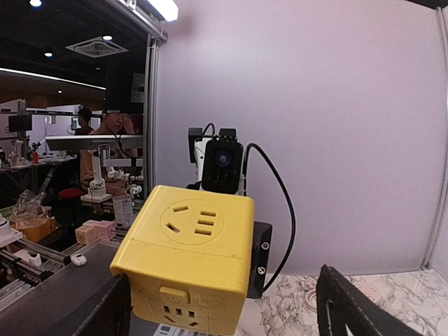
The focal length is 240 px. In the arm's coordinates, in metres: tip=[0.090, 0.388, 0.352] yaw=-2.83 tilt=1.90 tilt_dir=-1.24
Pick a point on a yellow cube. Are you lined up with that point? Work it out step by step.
Yellow cube: at (184, 253)
Spot straight below the gripper: (221, 288)
Offset right in the picture ≈ -0.016 m
Offset up in the picture ≈ 0.004 m
Picture right, in the arm's axes = (cos(yaw), sin(yaw)) = (cos(-2.83), sin(-2.83)) = (-0.952, -0.307)
Picture up, in the arm's axes = (-sin(yaw), cos(yaw)) = (0.307, -0.952)
Move = offset right × picture right + offset up × picture up = -0.016 × (-0.952, -0.307) + 0.004 × (0.307, -0.952) = (0.016, 0.001) m
Target = tip + move = (0.090, 0.388) + (0.016, 0.001) = (0.106, 0.389) m
Distance to move = √(0.016² + 0.001²) = 0.016 m
Lined up (within 0.02 m)? 0.016 < 0.02, so yes
